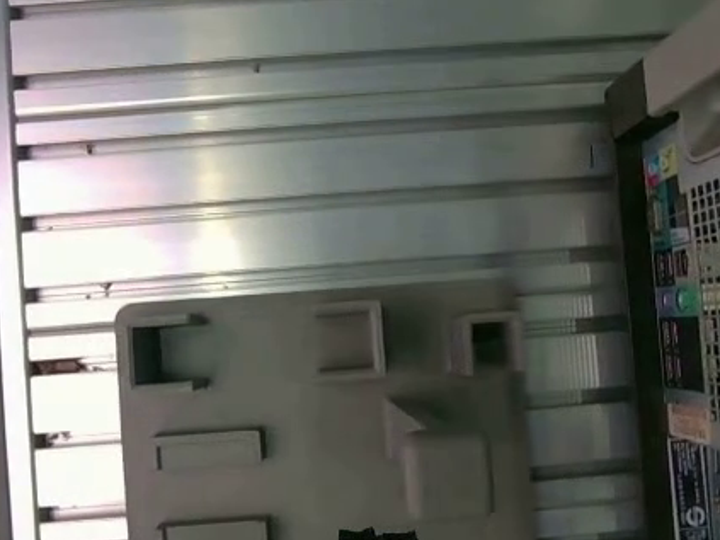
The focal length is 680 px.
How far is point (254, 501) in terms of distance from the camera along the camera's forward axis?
0.35 m

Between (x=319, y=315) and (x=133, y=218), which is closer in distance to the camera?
(x=319, y=315)

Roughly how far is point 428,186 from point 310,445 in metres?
0.16

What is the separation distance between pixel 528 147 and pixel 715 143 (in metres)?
0.10

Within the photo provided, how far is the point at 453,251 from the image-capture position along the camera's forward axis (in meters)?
0.38

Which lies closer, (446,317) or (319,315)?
(319,315)

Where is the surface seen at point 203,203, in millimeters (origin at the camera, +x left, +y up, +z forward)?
(86, 36, 371)

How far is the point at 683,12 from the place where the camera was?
1.294ft

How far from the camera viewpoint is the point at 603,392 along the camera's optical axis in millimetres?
375

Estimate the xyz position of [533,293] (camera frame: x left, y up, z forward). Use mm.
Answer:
(-96, -14, 378)

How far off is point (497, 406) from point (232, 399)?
0.14 m

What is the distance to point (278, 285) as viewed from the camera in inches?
14.54

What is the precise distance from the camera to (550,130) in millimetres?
385

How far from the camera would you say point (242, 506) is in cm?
34.9

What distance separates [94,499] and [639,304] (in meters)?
0.31

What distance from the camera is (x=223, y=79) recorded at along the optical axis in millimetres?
378
